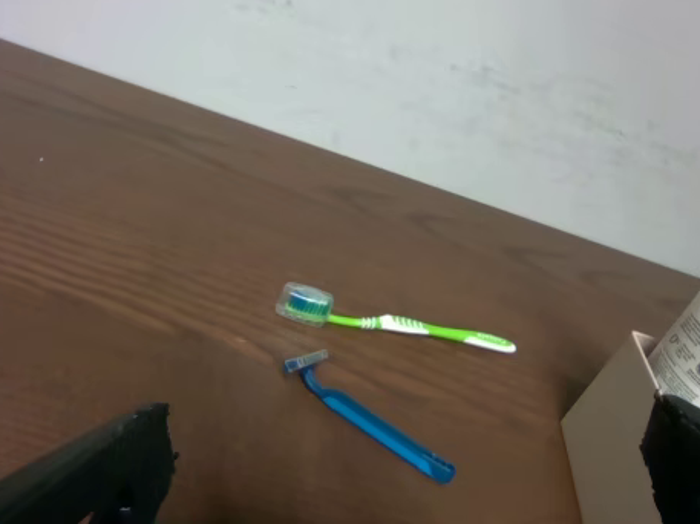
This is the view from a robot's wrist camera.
Along where the gripper points, the separation between its tips and the blue razor located at (x=420, y=457) is 13.0 centimetres.
Aligning the fingers with the blue razor located at (x=420, y=457), as seen in the wrist camera, takes a vertical move of 15.7 centimetres down.
Relative to the gripper, the green toothbrush located at (x=305, y=304) is on the left.
The remaining forward travel before the fingers are even with the green toothbrush located at (x=305, y=304) is 21.9 centimetres.
